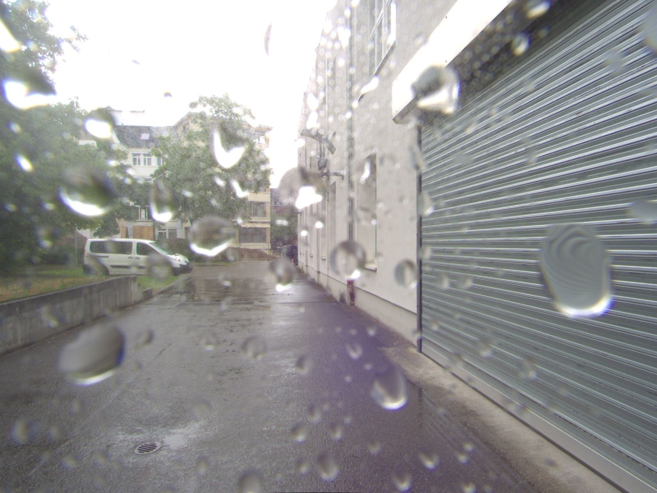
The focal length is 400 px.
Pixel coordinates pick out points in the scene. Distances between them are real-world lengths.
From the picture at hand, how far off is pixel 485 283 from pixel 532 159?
50.4 inches

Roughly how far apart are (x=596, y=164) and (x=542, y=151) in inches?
22.4

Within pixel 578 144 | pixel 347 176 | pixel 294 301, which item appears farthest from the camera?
pixel 294 301

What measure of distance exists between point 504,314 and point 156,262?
59.1 feet

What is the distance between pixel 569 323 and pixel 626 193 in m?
0.98

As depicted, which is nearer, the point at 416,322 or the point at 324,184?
the point at 416,322

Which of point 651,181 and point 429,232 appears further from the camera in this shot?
point 429,232

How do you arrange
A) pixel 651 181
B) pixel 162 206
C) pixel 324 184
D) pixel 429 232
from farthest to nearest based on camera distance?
pixel 162 206, pixel 324 184, pixel 429 232, pixel 651 181

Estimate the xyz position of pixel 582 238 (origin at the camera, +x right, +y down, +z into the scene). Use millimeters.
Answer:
(1772, -50, 2878)

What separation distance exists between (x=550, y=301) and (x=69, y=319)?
7688 mm

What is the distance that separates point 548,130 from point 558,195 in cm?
50

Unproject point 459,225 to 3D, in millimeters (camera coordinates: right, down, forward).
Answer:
(1494, -232, 4677)

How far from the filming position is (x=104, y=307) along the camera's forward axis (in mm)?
8794

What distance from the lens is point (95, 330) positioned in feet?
24.1

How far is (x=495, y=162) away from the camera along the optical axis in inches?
155

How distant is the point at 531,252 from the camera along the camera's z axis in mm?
3453

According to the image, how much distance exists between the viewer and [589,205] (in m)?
2.83

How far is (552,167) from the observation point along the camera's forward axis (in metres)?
3.17

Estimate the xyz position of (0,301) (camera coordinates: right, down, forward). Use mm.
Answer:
(-4575, 742, 5457)

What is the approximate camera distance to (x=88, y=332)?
6965mm

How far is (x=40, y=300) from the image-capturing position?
20.6 ft

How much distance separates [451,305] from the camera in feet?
15.8

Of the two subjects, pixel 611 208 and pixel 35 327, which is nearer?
pixel 611 208
